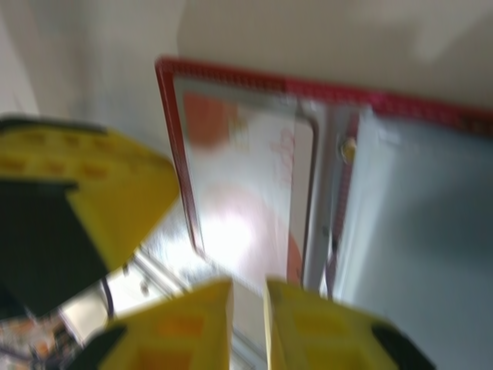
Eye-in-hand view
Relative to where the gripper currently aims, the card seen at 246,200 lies 1mm left and 15mm up.
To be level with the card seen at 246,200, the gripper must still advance 31mm.
